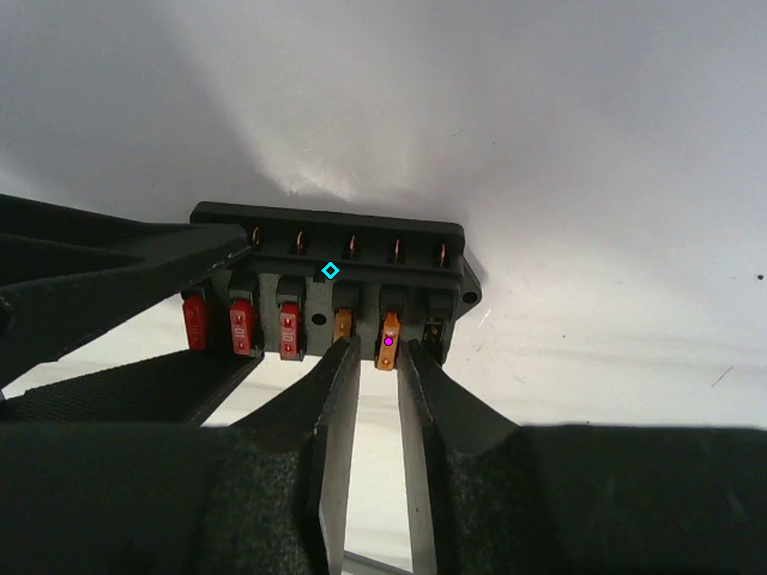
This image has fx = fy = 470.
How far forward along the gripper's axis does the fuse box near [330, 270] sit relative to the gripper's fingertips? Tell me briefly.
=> Roughly 0.018 m ahead of the tips.
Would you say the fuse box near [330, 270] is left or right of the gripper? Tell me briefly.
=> Should be left.
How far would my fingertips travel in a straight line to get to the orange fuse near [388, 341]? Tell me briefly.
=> Around 0.006 m, I'd say.
